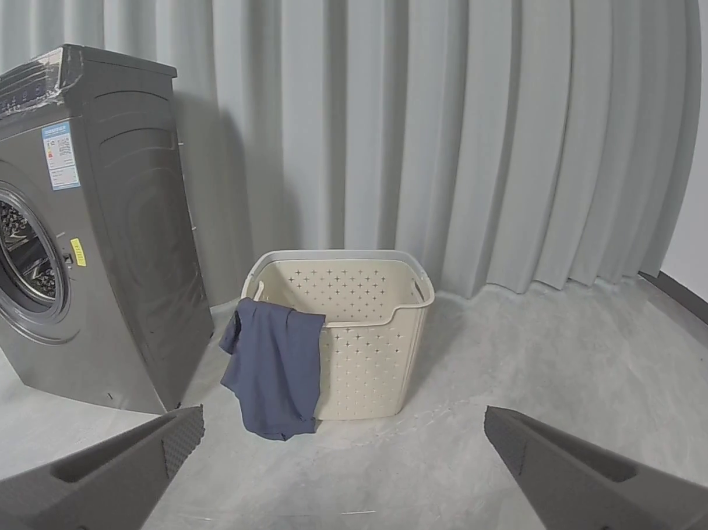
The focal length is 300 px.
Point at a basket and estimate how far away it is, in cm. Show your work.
Pixel: (372, 297)
Opposite edges: (338, 250), (338, 419)
Size in the image = 419 − 250 = 169 px
Actual size ≈ 42.2 cm
Distance from the camera = focal length × actual size ÷ size in the image = 300 × 42.2 ÷ 169 = 74.9 cm
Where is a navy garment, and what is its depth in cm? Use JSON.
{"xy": [271, 344], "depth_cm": 54.0}
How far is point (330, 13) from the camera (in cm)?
72.7
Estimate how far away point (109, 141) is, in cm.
46.2
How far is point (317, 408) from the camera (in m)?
0.671
